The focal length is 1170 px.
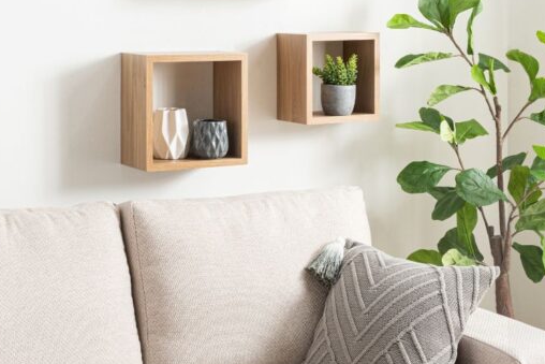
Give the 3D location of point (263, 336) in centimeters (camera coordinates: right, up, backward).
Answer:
(-2, -38, -287)

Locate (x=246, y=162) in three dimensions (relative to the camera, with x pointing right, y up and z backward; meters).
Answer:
(-0.07, 0.05, -3.23)

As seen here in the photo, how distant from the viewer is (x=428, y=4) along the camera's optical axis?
11.0 feet

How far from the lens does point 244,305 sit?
2.86m

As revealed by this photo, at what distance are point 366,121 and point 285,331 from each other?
2.84 ft

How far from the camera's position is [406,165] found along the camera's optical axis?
363 cm

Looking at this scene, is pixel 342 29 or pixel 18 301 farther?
pixel 342 29

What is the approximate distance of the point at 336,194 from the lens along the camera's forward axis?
10.4 ft

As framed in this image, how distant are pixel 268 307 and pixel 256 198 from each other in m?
0.32

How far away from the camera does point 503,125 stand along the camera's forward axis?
3.85 metres

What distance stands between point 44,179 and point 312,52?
33.1 inches

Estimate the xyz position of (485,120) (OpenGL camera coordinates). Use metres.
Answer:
(0.69, 0.20, -3.80)

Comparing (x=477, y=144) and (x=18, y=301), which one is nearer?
(x=18, y=301)

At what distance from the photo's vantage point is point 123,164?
10.5ft

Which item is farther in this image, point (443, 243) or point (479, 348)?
point (443, 243)

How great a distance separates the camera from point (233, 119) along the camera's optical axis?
3.24 metres

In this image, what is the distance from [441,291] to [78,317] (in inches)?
33.6

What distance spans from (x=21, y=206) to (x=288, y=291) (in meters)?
0.74

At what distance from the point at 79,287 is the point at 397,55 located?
4.57ft

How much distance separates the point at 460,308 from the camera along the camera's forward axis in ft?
9.06

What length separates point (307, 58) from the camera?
3.27m
